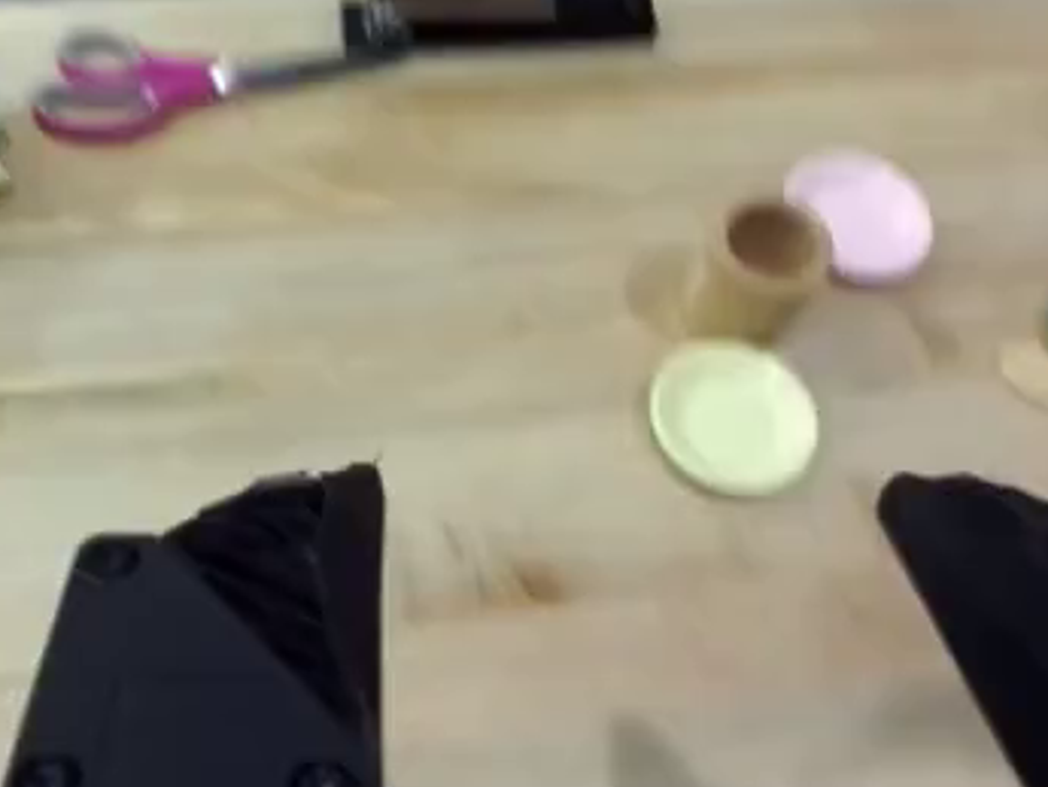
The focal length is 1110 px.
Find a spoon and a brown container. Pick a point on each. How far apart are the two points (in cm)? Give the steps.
Spoon: at (1040, 378), depth: about 55.2 cm
Brown container: at (763, 271), depth: about 54.0 cm
Difference across the image: about 15.1 cm
Depth difference = 55.2 - 54.0 = 1.2 cm
Total distance = sqrt(difference across the image^2 + depth difference^2) = sqrt(15.1^2 + 1.2^2) = 15.1 cm
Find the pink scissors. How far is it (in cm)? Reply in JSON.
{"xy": [129, 89], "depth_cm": 60.7}
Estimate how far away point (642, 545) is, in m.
0.51
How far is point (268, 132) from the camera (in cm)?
60.8
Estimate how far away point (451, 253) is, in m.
0.57
